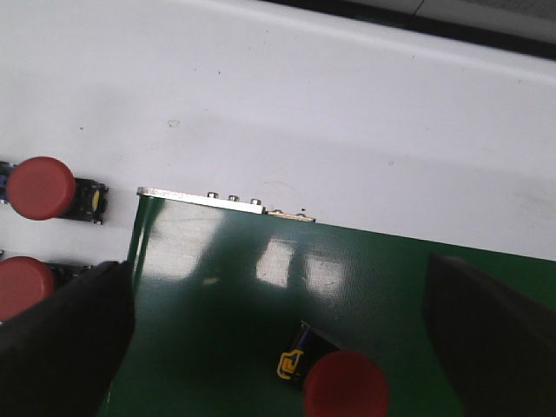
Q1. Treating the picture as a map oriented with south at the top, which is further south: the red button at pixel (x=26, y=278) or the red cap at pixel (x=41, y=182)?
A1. the red cap

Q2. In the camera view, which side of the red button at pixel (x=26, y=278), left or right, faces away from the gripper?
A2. left

